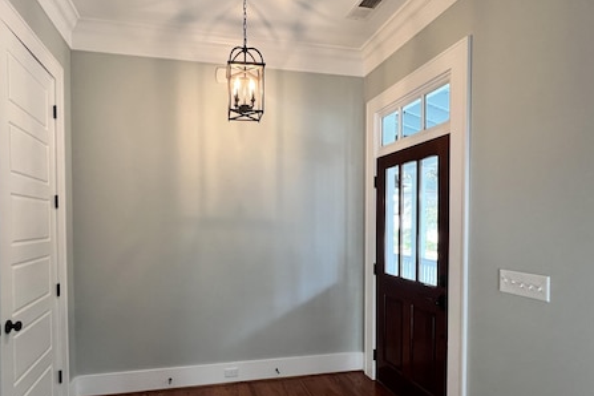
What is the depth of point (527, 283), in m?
1.77
